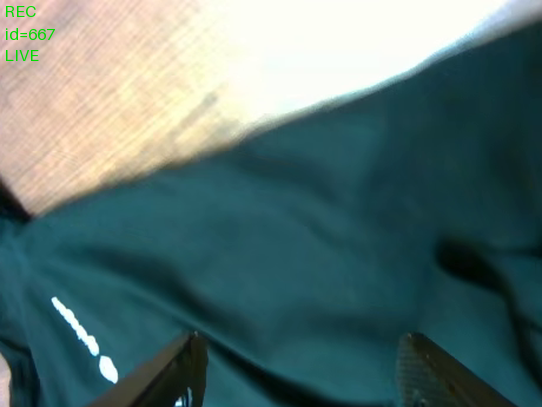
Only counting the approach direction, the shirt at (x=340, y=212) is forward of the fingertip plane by 4.6 inches.
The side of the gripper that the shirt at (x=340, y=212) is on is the right.
